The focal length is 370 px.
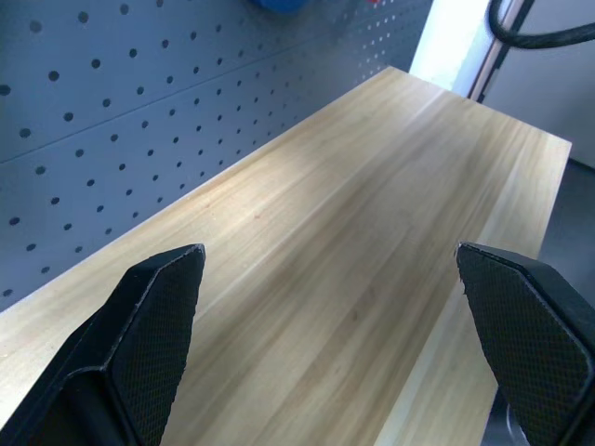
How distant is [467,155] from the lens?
455mm

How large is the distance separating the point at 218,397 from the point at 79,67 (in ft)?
0.69

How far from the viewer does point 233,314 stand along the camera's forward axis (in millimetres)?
266

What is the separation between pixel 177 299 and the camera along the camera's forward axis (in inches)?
3.31

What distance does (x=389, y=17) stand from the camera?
0.50m

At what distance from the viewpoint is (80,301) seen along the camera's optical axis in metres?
0.26

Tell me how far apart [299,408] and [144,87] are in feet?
0.76

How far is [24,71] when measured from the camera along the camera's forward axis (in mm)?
183

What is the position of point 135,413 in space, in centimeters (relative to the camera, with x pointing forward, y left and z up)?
(6.4, 2.8, -3.3)

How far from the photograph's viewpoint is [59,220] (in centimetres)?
24.6

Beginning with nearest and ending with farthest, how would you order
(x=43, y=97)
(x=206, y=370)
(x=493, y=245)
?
(x=43, y=97), (x=206, y=370), (x=493, y=245)

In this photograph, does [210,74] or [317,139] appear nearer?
[210,74]

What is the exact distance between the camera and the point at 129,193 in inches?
11.18

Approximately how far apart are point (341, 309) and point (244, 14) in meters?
0.24

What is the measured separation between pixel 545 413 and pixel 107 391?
0.08m

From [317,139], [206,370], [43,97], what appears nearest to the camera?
[43,97]

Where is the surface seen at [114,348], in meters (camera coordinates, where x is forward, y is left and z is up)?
(0.060, 0.030, -0.021)

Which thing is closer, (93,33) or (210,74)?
(93,33)

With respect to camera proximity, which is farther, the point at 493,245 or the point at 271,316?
the point at 493,245

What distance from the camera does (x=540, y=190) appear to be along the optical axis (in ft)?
1.41

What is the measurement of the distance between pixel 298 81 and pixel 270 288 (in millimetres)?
233

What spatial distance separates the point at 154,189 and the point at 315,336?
0.573 feet

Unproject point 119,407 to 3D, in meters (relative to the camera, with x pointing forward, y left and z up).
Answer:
(0.060, 0.029, -0.031)
